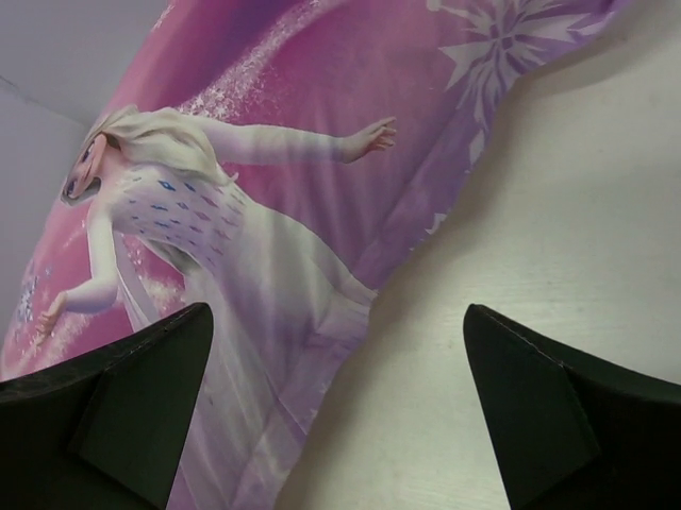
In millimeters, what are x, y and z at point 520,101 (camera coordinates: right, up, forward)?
(162, 137, 366)

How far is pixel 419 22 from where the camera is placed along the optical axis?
262 millimetres

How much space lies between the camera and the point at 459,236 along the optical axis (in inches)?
14.82

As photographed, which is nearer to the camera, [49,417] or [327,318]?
[49,417]

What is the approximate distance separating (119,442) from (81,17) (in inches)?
25.53

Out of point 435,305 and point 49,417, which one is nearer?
point 49,417

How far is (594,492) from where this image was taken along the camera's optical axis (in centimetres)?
7.2

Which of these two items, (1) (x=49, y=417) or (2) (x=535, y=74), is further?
(2) (x=535, y=74)

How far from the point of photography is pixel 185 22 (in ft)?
1.050

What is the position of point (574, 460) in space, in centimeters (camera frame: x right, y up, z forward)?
(4.4, -3.8, 7.8)

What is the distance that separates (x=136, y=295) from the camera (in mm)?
285

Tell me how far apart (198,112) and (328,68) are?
9.2cm

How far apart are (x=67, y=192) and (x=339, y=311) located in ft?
0.821

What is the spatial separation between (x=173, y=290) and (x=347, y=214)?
12.8 centimetres

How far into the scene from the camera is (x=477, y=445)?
13.45 inches

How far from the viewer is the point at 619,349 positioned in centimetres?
30.1

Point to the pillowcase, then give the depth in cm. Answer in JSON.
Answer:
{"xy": [266, 138], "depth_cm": 26.7}

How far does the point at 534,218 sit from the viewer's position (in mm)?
345
